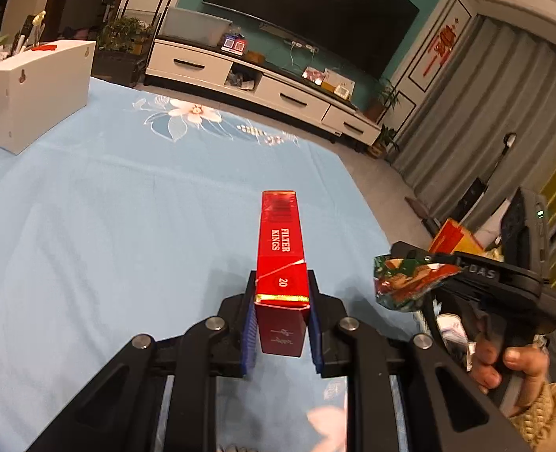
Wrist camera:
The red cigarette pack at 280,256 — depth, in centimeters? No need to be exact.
That's 11 cm.

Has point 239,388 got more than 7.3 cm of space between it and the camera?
yes

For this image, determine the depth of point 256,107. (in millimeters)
Its depth is about 1708 mm.

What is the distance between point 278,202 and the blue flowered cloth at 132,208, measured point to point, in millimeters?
About 158 mm, straight-line.

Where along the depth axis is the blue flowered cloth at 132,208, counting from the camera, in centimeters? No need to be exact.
21 cm or so.

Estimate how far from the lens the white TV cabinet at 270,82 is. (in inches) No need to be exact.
It's roughly 61 in from the lens.

